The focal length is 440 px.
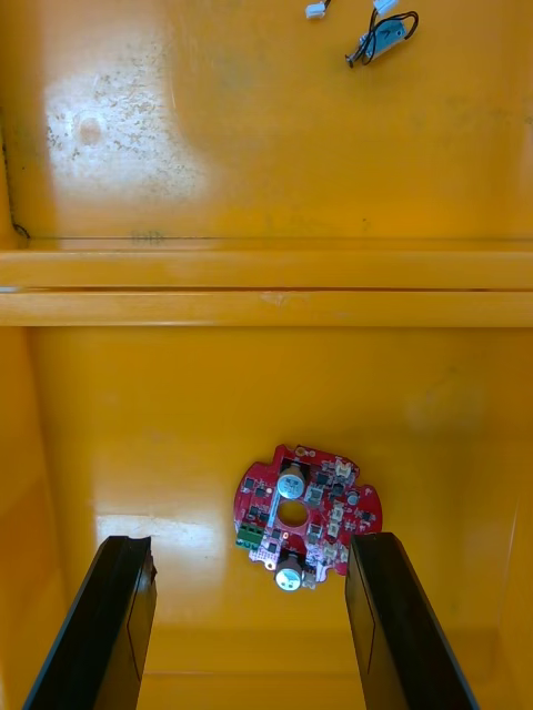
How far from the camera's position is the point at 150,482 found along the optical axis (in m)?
0.28

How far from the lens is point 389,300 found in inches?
7.10

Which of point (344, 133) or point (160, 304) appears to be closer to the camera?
point (160, 304)

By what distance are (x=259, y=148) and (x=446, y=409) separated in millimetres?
184

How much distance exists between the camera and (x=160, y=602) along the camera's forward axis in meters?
0.30

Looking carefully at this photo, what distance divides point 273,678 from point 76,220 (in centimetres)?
33.7

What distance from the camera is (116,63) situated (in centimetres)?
21.9

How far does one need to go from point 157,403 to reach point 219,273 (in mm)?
115

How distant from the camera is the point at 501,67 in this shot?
0.21 m

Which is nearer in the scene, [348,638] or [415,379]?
[415,379]

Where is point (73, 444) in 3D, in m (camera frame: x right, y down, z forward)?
(-0.114, 0.063, 0.272)

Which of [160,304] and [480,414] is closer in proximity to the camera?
[160,304]

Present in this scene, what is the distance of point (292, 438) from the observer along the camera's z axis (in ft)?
0.88

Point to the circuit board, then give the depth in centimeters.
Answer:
[308, 516], 26.7 centimeters

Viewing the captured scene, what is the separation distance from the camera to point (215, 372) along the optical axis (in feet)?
0.84

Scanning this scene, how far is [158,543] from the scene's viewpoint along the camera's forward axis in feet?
0.94

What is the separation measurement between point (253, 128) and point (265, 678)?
36.4 cm

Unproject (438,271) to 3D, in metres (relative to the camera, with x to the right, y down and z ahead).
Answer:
(0.074, -0.030, 0.177)
